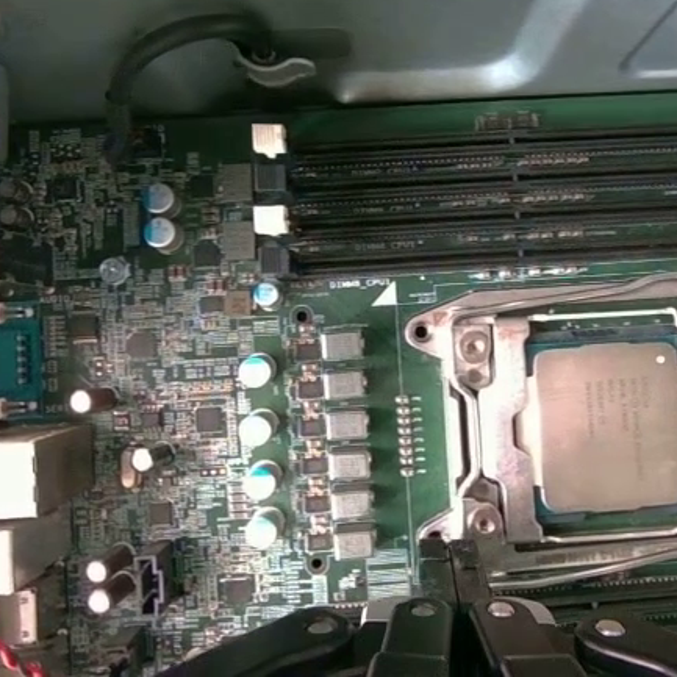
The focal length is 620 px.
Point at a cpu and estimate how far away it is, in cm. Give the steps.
Position in the image: (608, 429)
Edge pixels: (605, 343), (605, 512)
Apparent span = 512 − 343 = 169 px
True span ≈ 4.4 cm
Distance from the camera = focal length × true span ÷ apparent span = 620 × 4.4 ÷ 169 = 16.1 cm
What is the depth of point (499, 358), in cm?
16.2
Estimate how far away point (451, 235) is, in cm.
16.9
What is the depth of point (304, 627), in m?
0.10
